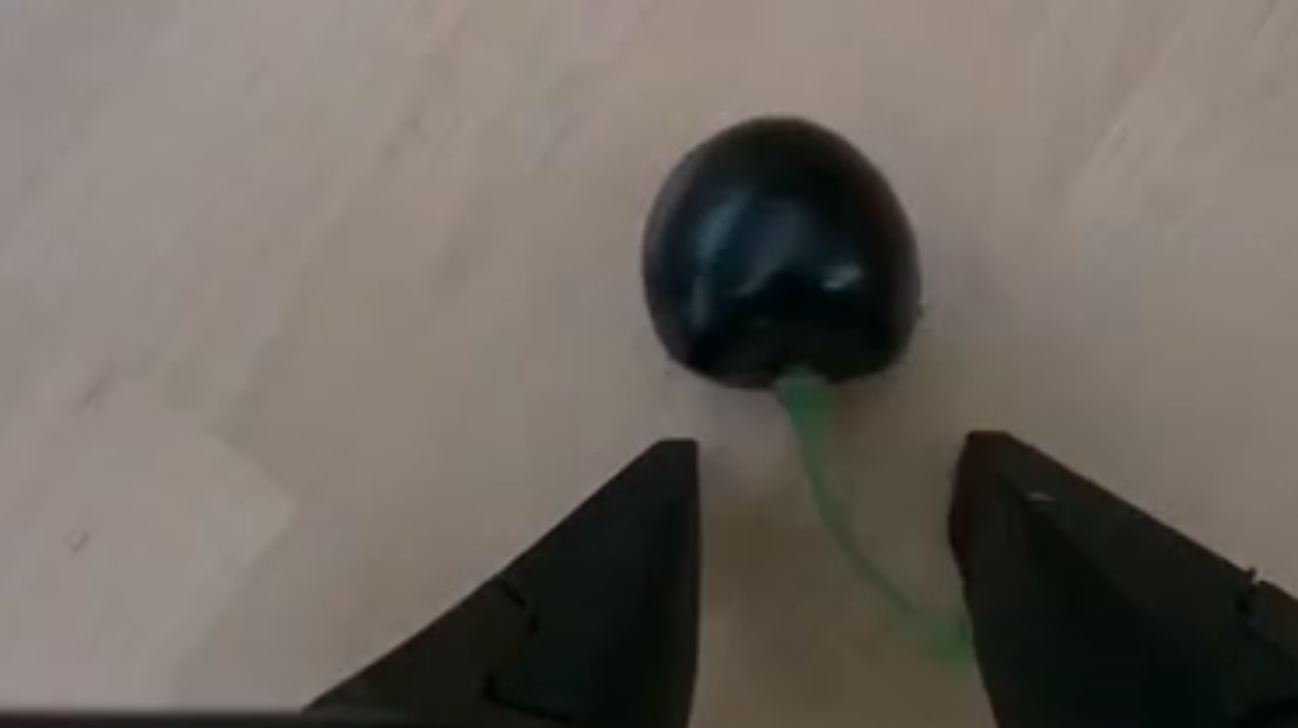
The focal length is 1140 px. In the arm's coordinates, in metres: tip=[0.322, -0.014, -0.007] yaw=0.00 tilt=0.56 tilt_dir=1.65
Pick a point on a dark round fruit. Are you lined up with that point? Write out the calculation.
Dark round fruit: pixel (778, 246)
Going straight down, the gripper lands at: (808, 499)
Error right in the image ≈ -0.003 m
Error up in the image ≈ 0.020 m
Image right, in the arm's axes = (cos(yaw), sin(yaw)) = (cos(0.00), sin(0.00)) = (1.000, 0.000)
Image up, in the arm's axes = (-sin(yaw), cos(yaw)) = (0.000, 1.000)
Move = error right * image right + error up * image up = -0.003 * (1.000, 0.000) + 0.020 * (0.000, 1.000) = (-0.003, 0.020) m
Target = tip + move = (0.322, -0.014) + (-0.003, 0.020) = (0.319, 0.006) m
Length of the move = sqrt((-0.003)^2 + 0.020^2) = 0.02022 m
Lined up (within 0.02 m)? 0.02022 >= 0.02, so no
